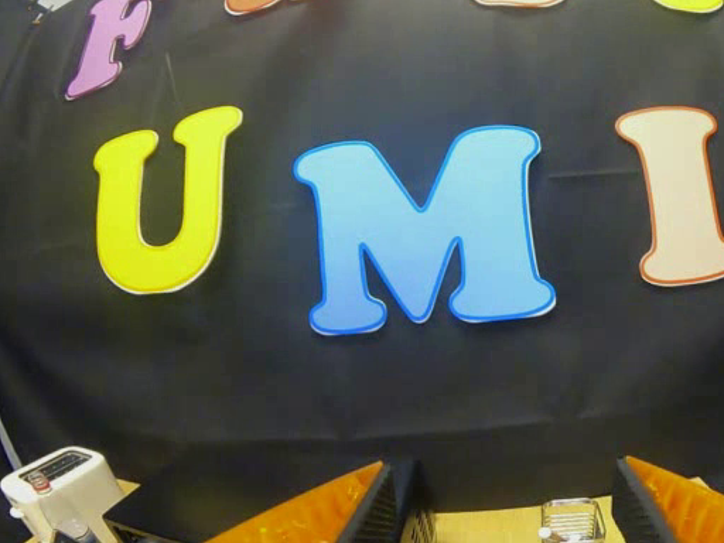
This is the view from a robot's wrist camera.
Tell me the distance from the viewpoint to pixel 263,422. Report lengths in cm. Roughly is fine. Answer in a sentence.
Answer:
The range from the camera to pixel 263,422 is 65cm.
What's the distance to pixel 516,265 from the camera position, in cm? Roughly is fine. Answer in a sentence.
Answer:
The estimated depth of pixel 516,265 from the camera is 56cm.
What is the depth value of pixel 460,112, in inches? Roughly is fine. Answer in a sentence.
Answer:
The estimated depth of pixel 460,112 from the camera is 23in.
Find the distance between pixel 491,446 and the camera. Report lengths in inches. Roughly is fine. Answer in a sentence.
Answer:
The distance between the lens and pixel 491,446 is 23in.
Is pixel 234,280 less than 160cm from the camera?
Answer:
Yes
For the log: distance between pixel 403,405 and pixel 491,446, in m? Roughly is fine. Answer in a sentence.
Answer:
Between pixel 403,405 and pixel 491,446, the distance is 0.14m.
